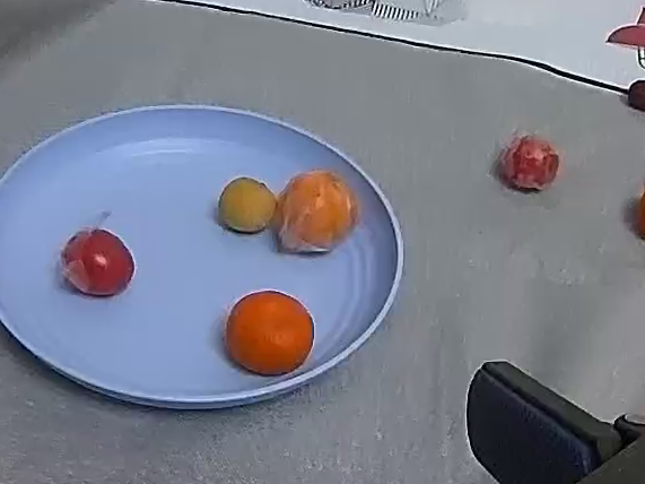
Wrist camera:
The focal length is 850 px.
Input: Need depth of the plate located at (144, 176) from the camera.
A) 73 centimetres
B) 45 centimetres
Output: B)
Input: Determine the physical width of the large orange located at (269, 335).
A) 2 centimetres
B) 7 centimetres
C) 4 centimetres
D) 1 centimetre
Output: C)
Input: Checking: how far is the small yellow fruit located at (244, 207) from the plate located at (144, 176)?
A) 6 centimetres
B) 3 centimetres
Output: A)
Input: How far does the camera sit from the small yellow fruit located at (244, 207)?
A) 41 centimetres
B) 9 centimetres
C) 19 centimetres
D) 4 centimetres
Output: A)
